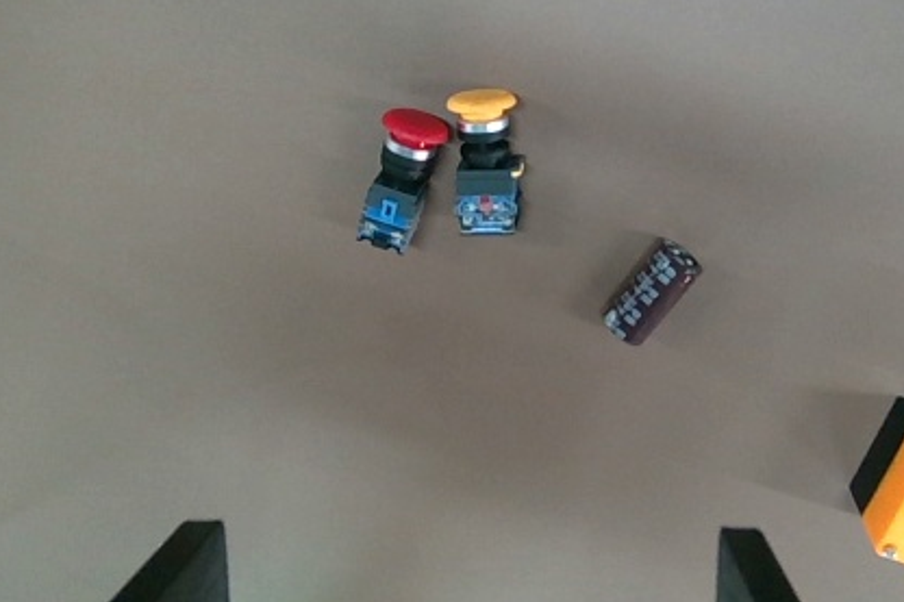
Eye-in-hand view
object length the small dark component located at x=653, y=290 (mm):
64
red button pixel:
x=400, y=174
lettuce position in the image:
no lettuce in this image
